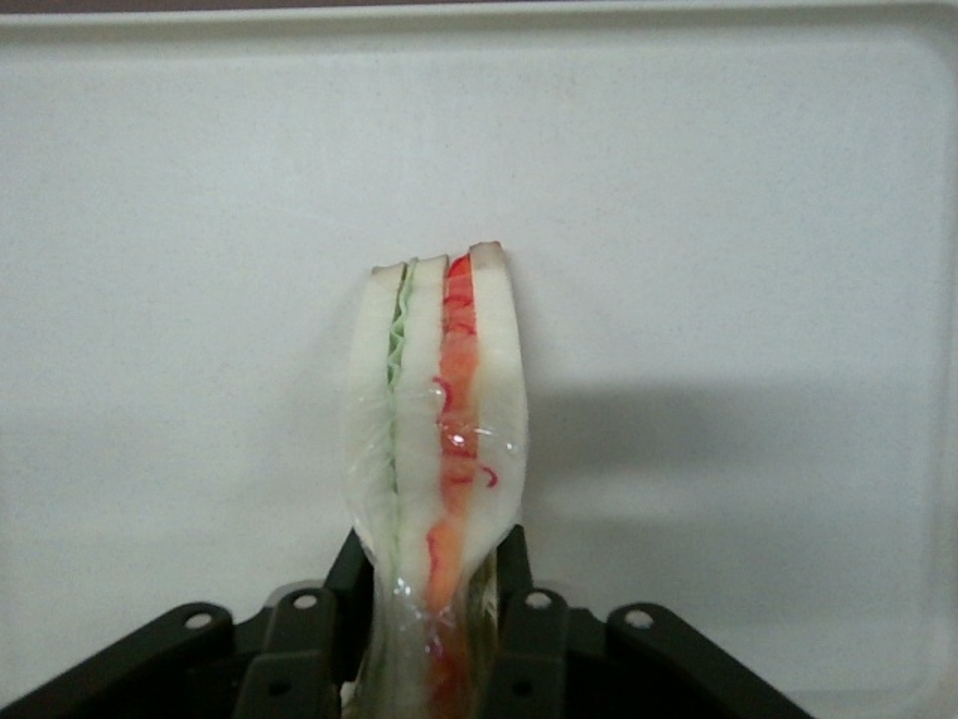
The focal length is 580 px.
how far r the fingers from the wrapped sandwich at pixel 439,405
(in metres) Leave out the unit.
0.049
